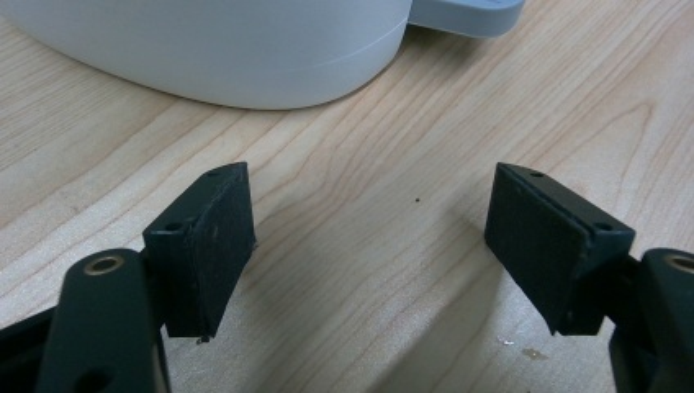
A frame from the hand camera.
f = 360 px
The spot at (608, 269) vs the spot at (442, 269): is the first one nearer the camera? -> Yes.
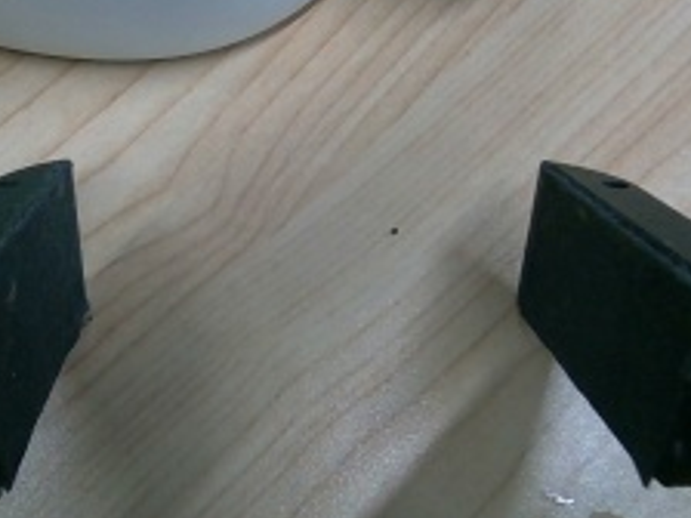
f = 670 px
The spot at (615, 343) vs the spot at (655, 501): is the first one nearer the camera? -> Yes.
